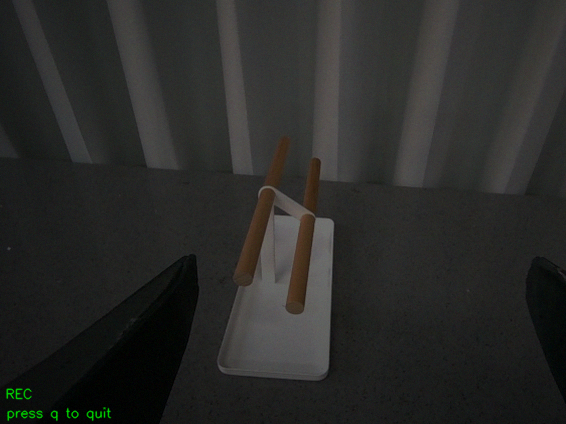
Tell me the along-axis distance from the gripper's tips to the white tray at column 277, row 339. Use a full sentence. The gripper's remaining advance to be level with the white tray at column 277, row 339 is 19.8 cm.
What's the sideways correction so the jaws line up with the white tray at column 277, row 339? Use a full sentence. The lateral offset of the white tray at column 277, row 339 from the gripper fingertips is 5.3 cm to the left.
